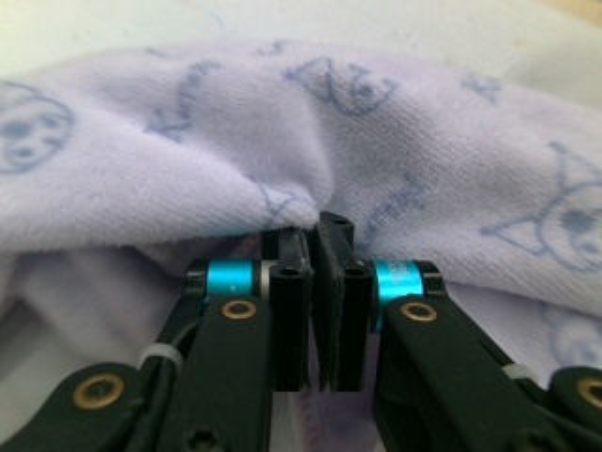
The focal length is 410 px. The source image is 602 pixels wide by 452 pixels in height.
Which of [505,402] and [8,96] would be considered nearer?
[505,402]

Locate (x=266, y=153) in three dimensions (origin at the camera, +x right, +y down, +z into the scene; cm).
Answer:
(-1.0, -2.1, 11.5)

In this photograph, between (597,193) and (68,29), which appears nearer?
(597,193)

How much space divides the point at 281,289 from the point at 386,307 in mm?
20

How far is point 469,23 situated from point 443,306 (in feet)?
0.830

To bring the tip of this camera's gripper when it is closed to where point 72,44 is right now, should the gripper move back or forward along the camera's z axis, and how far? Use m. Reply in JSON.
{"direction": "forward", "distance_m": 0.077}

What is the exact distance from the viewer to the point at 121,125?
10.5 centimetres

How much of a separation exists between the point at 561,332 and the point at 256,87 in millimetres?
113

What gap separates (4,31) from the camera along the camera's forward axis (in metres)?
0.188

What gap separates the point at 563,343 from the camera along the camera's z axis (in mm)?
123

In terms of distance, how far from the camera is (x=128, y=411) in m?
0.050

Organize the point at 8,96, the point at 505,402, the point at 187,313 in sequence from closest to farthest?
the point at 505,402, the point at 187,313, the point at 8,96

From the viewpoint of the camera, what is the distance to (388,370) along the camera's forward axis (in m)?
0.073

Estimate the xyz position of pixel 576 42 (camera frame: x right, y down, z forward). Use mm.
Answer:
(175, -117, 276)

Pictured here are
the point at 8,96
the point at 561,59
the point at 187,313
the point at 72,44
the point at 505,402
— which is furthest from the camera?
the point at 561,59

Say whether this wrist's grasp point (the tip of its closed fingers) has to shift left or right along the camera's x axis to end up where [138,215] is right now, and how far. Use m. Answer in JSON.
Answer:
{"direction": "left", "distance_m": 0.037}

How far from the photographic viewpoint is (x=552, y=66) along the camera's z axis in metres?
0.252

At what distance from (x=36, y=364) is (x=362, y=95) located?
11.4 centimetres

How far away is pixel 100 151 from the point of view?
0.097 m

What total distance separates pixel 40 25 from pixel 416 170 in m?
0.202

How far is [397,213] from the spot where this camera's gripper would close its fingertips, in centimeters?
3.2

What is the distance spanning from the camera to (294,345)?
3.20 inches

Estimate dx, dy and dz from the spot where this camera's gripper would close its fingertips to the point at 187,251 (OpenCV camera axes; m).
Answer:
(-0.031, 0.000, -0.003)

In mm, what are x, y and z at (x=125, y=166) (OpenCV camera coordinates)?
(-43, -14, 95)

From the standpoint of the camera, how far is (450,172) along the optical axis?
11.6 cm

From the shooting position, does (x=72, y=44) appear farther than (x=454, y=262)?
Yes
